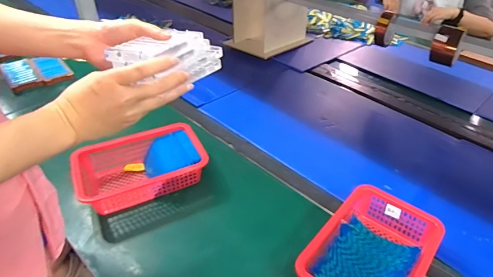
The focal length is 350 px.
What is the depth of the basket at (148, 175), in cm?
67.2
